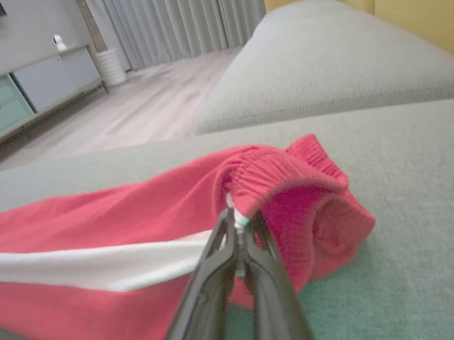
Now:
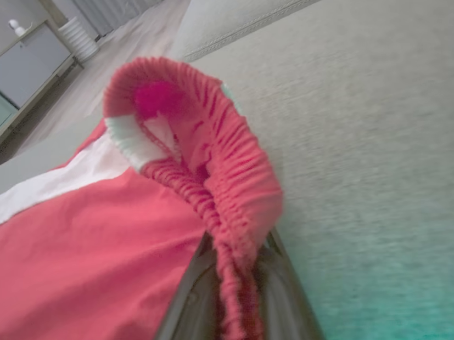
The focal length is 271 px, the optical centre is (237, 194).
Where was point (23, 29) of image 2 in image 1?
[64, 46]
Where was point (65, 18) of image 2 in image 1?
[105, 47]
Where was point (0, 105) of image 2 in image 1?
[20, 104]
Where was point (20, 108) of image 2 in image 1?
[37, 112]
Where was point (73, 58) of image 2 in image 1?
[102, 82]
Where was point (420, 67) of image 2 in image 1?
[370, 194]
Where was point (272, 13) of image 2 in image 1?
[287, 108]
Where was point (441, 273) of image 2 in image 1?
[347, 324]
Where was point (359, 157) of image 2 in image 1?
hidden
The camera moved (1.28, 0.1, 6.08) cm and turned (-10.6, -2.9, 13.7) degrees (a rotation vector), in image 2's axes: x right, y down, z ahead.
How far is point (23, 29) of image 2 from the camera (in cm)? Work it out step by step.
Same point in image 1: (64, 46)
Lens distortion: too large to triangulate
Depth by eye ~ 223.3 cm
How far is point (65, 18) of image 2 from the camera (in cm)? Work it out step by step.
Same point in image 1: (105, 47)
Lens distortion: too large to triangulate
Depth by eye ~ 265.7 cm
